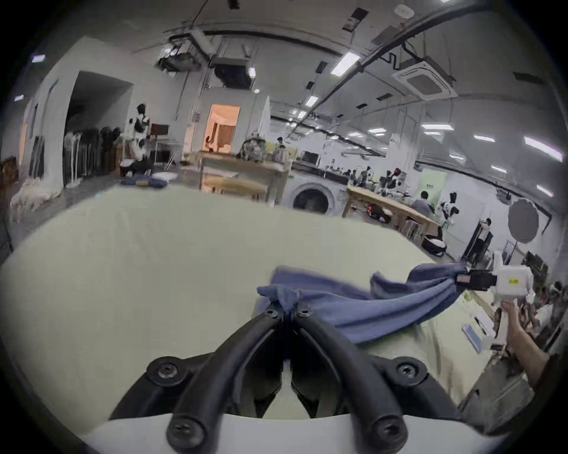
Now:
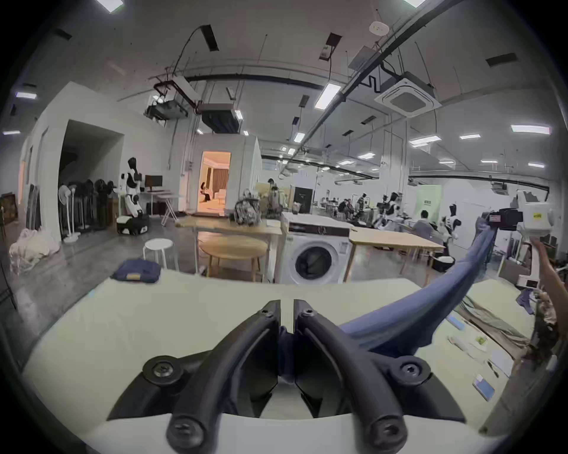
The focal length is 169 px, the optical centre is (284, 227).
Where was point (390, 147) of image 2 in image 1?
[401, 127]
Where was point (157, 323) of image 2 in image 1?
[160, 211]
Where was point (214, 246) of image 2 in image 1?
[217, 183]
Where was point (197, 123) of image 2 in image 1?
[208, 76]
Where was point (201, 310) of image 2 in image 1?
[204, 207]
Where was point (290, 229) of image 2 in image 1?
[292, 167]
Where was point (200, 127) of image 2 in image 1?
[212, 81]
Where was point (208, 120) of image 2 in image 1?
[220, 74]
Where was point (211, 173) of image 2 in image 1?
[216, 129]
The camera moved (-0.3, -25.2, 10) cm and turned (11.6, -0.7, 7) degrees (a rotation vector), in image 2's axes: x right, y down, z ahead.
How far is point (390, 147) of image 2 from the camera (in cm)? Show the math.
Match in image 1: (401, 127)
Lens distortion: too large to triangulate
Depth ≈ 557.7 cm
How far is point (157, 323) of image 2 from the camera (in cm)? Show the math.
Match in image 1: (160, 211)
Lens distortion: too large to triangulate
Depth ≈ 44.3 cm
